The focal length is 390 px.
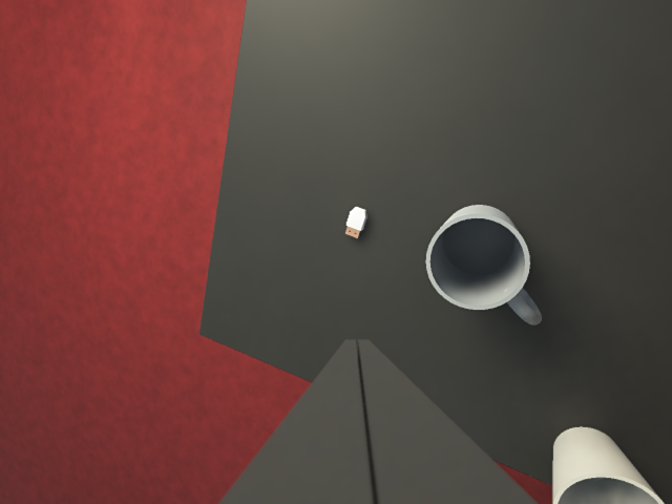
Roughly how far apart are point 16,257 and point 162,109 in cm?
123.2

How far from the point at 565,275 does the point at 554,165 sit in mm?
96

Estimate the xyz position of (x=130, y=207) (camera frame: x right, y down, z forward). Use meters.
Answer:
(-0.893, -0.194, 1.708)

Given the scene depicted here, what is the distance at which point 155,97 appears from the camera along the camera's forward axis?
61.53 inches

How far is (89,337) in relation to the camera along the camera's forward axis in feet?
6.384

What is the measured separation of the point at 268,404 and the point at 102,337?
0.929 m

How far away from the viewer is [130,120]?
5.336 feet

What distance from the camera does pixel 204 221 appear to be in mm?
1584

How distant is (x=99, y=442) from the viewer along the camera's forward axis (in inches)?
81.17

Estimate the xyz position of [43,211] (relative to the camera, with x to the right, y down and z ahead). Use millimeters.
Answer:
(-1419, -196, 1906)

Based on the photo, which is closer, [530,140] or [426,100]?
[530,140]

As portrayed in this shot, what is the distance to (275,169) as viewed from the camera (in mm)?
424

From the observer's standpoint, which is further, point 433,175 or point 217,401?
point 217,401

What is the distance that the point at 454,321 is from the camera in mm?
385

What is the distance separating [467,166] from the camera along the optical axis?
1.171 ft

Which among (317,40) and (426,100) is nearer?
(426,100)

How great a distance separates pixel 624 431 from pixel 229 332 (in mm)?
415
